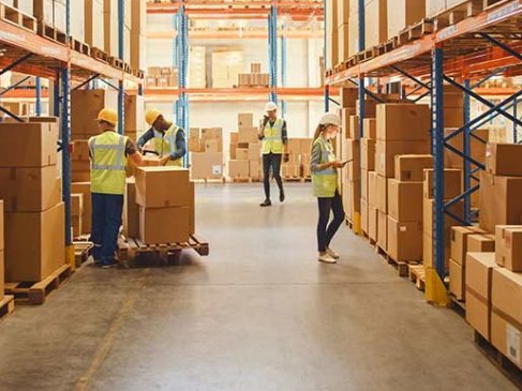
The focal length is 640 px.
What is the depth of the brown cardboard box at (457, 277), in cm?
575.0
